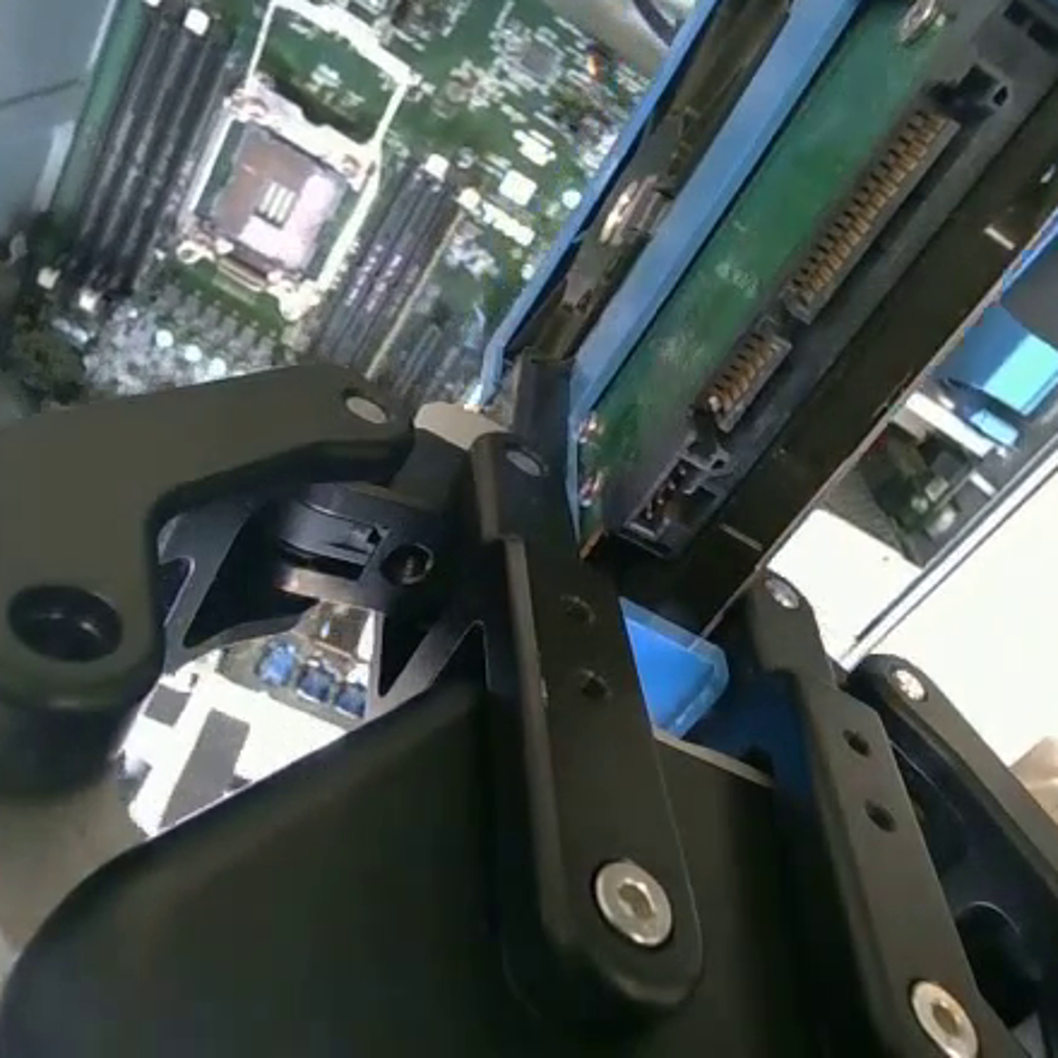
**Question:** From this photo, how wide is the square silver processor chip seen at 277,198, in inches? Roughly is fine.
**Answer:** Looks like 2 in.

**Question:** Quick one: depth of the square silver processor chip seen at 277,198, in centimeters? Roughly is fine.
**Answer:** Roughly 46 cm.

